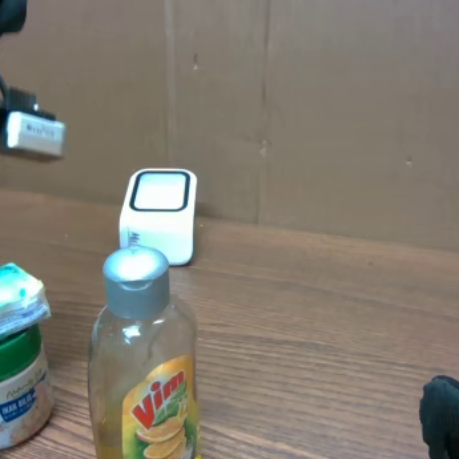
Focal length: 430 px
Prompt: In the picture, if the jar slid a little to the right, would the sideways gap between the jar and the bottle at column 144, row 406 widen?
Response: No

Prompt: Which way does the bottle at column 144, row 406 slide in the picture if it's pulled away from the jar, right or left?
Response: Right

